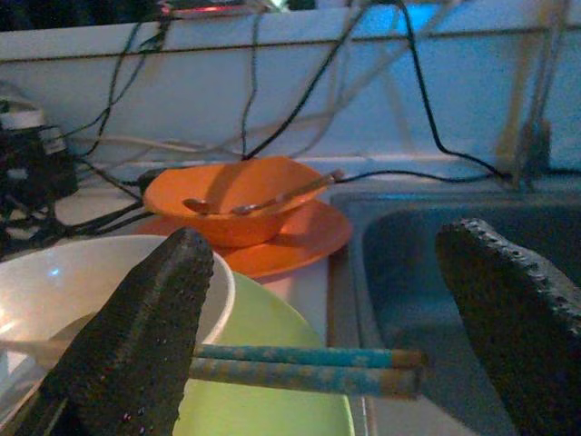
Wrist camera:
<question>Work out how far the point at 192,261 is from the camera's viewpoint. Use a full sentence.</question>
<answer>The camera's distance to the point at 192,261 comes out to 8.9 centimetres.</answer>
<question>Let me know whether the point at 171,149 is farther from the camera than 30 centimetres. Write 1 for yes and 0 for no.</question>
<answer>1</answer>
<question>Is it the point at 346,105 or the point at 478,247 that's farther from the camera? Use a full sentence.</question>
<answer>Between the point at 346,105 and the point at 478,247, the more distant from the lens is the point at 346,105.</answer>
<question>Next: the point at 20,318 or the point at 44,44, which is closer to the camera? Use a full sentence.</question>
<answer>Of the point at 20,318 and the point at 44,44, nearest the camera position is the point at 20,318.</answer>
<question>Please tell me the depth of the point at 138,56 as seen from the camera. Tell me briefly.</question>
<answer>The point at 138,56 sits 51.3 centimetres from the camera.</answer>
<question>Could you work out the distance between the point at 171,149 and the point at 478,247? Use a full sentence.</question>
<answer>Going straight from the point at 171,149 to the point at 478,247 covers 54.7 centimetres.</answer>
